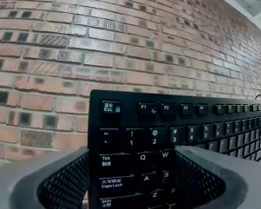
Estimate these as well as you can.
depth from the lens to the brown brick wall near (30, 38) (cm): 40.4
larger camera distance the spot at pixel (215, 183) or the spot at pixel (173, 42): spot at pixel (173, 42)
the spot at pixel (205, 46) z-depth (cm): 70.3
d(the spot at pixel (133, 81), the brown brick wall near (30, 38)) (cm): 45.1
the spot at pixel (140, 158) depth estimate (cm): 9.3
